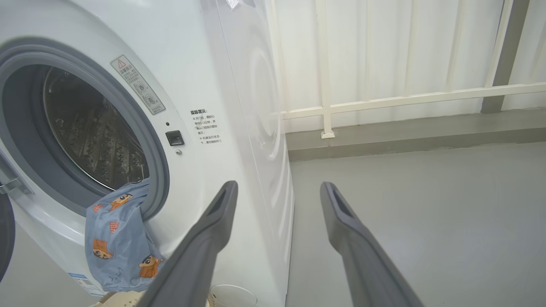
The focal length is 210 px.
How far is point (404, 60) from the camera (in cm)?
83.9
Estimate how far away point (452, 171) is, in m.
0.757
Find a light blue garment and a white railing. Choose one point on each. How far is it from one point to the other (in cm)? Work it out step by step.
Light blue garment: at (122, 253), depth ≈ 36.3 cm
White railing: at (384, 102), depth ≈ 91.0 cm
Difference across the image ≈ 86.1 cm
Depth difference = 91.0 - 36.3 = 54.7 cm
Straight-line distance = sqrt(difference across the image^2 + depth difference^2) = sqrt(86.1^2 + 54.7^2) = 102.0 cm
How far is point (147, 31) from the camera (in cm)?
21.6
